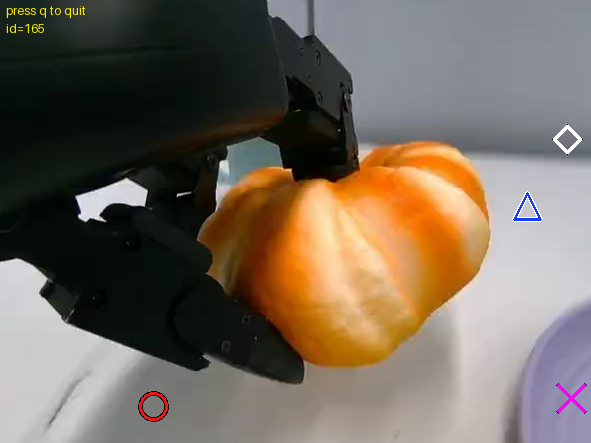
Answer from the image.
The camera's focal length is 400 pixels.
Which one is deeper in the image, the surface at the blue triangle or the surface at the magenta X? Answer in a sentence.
That's the surface at the blue triangle.
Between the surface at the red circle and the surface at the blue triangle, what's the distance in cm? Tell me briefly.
~30.0 centimetres
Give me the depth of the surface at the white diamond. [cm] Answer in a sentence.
That's 38.1 centimetres.
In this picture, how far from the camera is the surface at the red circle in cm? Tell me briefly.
17.8 centimetres.
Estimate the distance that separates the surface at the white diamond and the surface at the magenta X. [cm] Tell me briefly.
~30.4 centimetres
